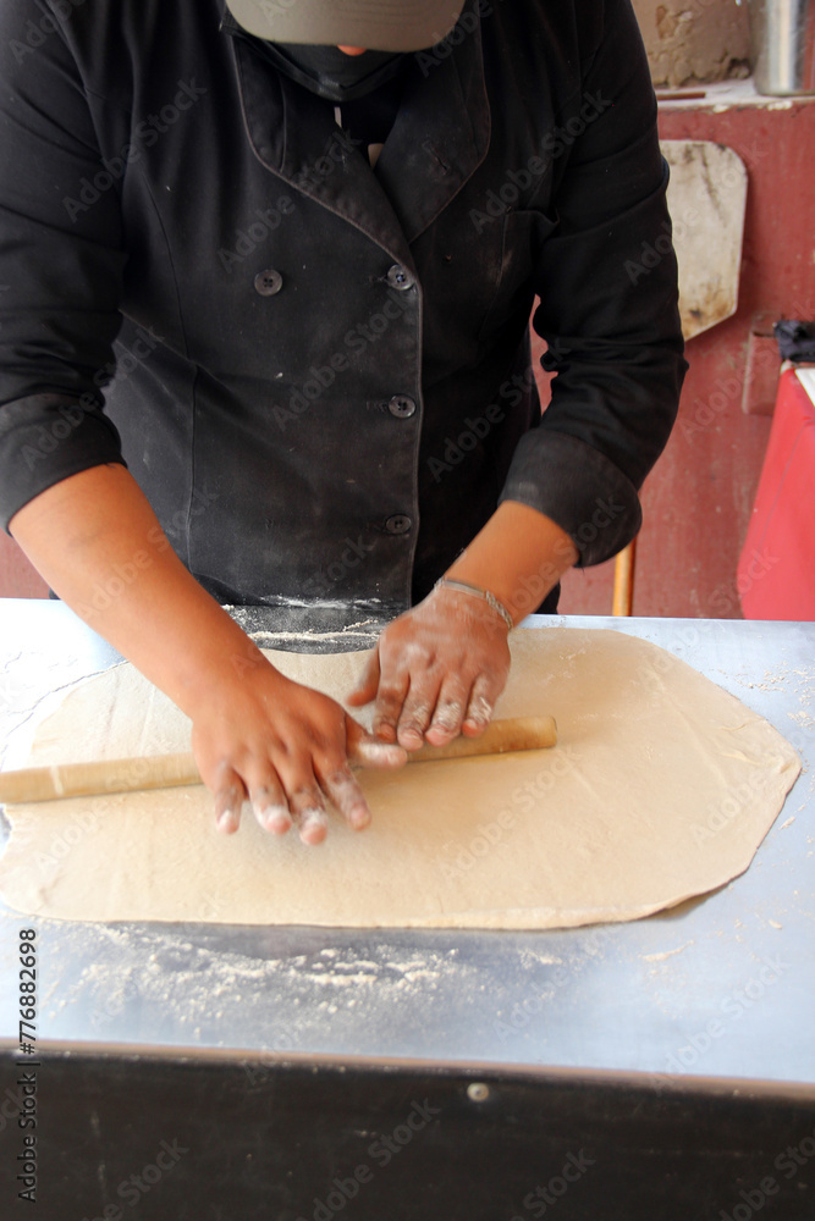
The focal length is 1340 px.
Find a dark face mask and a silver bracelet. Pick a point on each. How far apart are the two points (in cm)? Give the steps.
Dark face mask: at (334, 68), depth: about 102.7 cm
Silver bracelet: at (478, 595), depth: about 113.0 cm
Offset across the image: about 41.8 cm
Depth offset = 113.0 - 102.7 = 10.3 cm
Total distance = sqrt(offset across the image^2 + depth offset^2) = sqrt(41.8^2 + 10.3^2) = 43.1 cm
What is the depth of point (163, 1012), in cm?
87.2
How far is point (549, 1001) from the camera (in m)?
0.880
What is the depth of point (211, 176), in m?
1.085
